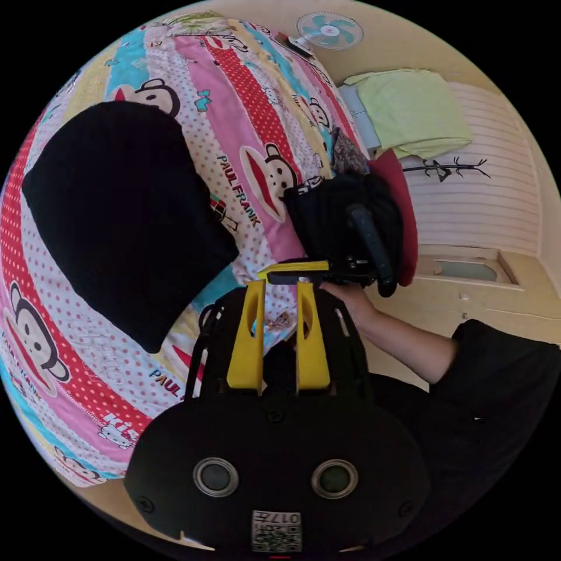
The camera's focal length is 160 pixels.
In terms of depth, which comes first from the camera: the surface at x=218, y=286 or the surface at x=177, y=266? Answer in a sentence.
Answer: The nearer one is the surface at x=177, y=266.
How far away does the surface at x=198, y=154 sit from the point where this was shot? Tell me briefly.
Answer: Roughly 24.6 centimetres from the viewpoint.
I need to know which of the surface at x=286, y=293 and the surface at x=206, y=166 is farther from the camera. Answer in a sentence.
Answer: It's the surface at x=286, y=293.
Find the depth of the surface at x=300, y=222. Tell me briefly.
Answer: Depth: 41.6 centimetres.
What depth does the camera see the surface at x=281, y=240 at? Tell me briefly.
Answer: Around 39.8 centimetres.
